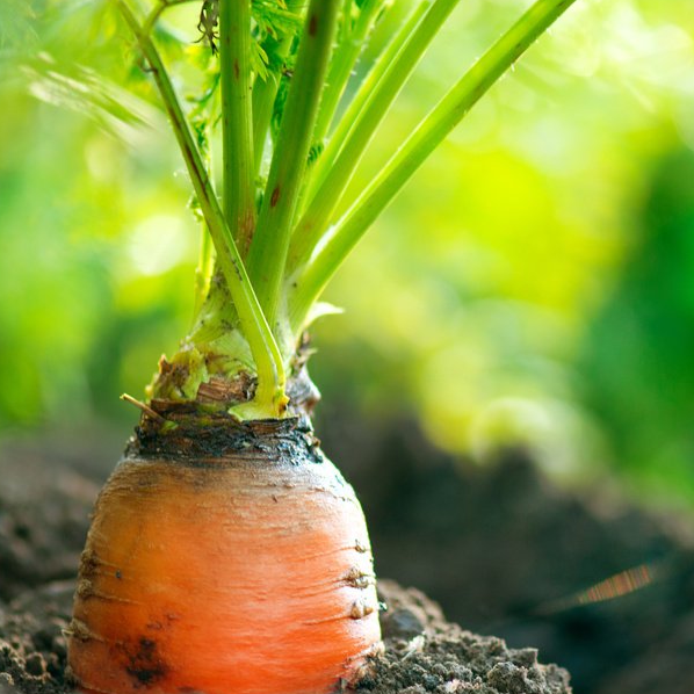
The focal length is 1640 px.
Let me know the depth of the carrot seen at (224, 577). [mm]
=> 223 millimeters.
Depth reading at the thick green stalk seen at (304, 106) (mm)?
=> 217 millimeters.
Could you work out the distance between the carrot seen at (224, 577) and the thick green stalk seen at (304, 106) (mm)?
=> 65 millimeters.
